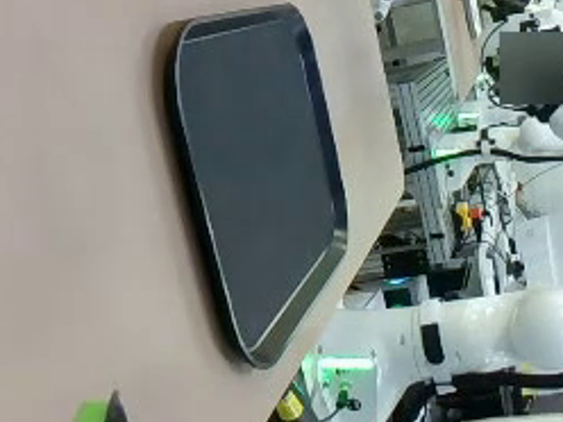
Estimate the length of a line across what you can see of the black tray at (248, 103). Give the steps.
True size ≈ 27.1 cm
Edge pixels: (227, 18), (295, 328)
Apparent size = √((295 - 227)² + (328 - 18)²) = 317 px
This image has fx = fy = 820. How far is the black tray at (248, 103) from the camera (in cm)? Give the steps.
Distance from the camera = focal length × true size / apparent size = 820 × 27.1 / 317 = 70.1 cm
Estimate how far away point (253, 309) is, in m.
0.633
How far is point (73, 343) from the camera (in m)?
0.399
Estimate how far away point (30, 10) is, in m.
0.404
